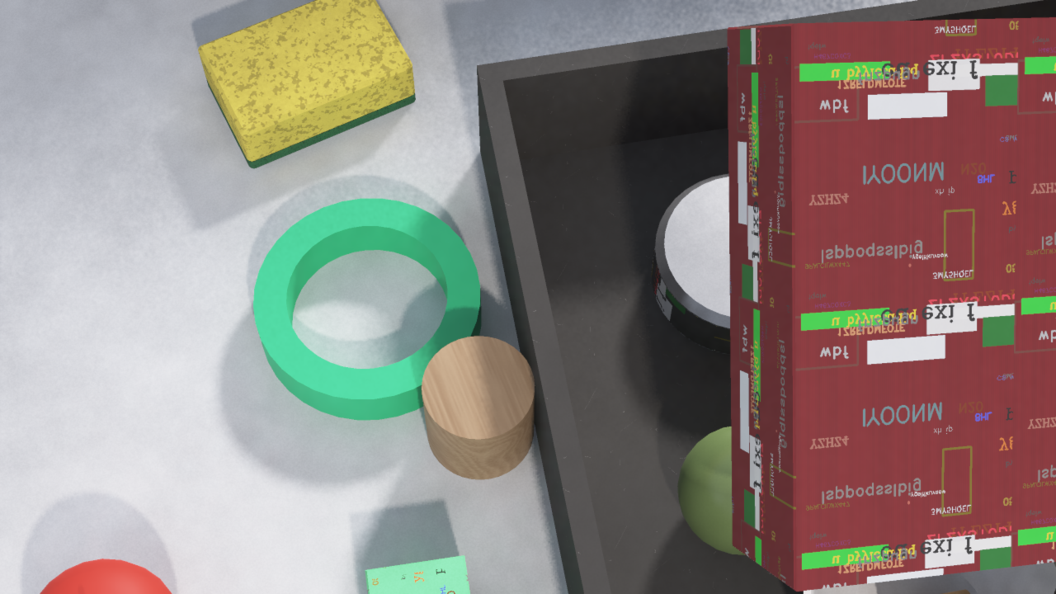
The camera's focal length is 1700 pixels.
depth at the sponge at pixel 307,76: 33.3 inches
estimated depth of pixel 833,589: 29.3 inches
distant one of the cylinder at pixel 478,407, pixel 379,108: Pixel 379,108
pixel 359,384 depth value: 30.7 inches
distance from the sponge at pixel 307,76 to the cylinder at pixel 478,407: 8.1 inches
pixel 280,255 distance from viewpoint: 31.9 inches
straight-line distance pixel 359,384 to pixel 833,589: 9.1 inches
